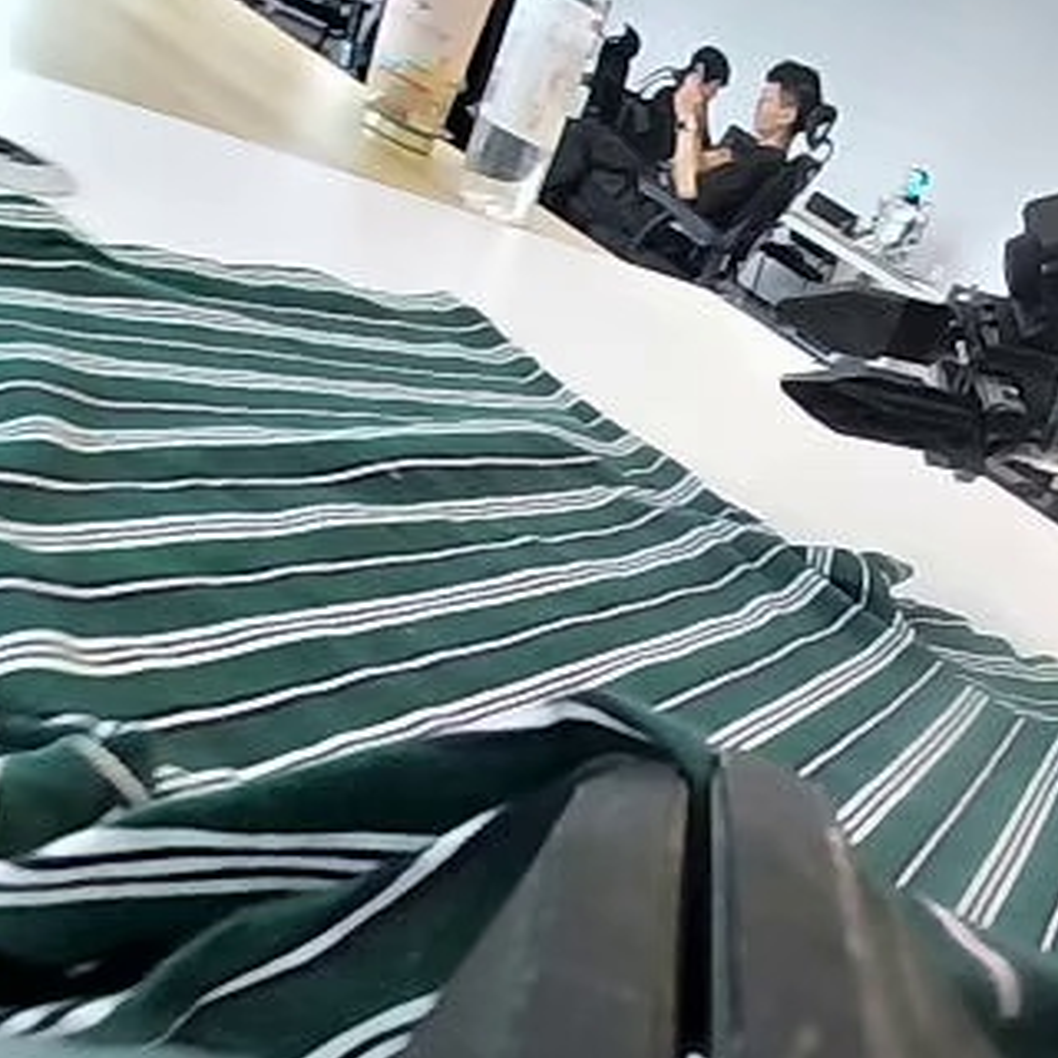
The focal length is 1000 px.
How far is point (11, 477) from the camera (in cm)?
20.4
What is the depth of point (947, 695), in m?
0.348
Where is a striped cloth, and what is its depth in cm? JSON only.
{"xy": [216, 590], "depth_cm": 20.8}
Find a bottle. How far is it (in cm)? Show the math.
Pixel: (553, 38)
Endpoints: (501, 52), (579, 80)
Apparent span = √((579 - 501)² + (80 - 52)²) = 83 px
Real span ≈ 5.6 cm
Distance from the camera = focal length · real span / apparent span = 1000 · 5.6 / 83 = 67.5 cm
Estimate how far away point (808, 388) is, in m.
0.382
